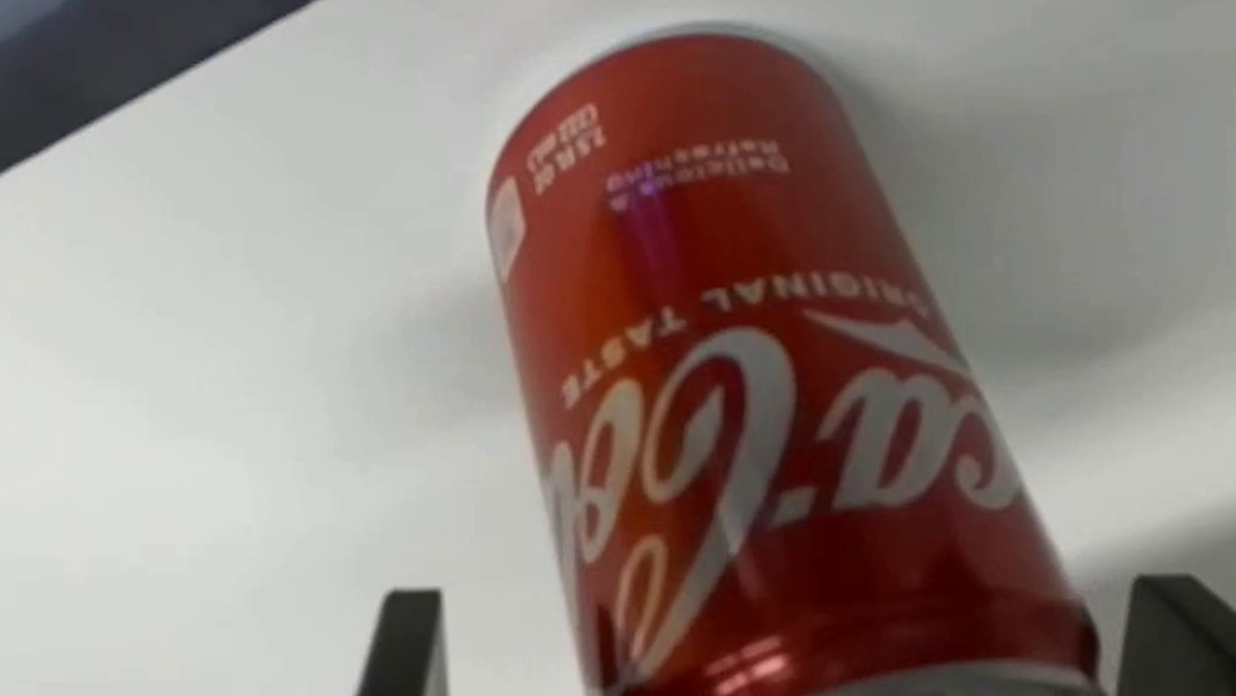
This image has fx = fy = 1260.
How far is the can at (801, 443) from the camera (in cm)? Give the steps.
Real span ≈ 5.7 cm
Edges: (546, 500), (986, 403)
Apparent span = sqrt((986 - 546)^2 + (500 - 403)^2) = 451 px
Depth = focal length * real span / apparent span = 1260 * 5.7 / 451 = 15.9 cm
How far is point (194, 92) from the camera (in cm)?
17.0
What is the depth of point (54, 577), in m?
0.251
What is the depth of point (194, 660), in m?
0.286
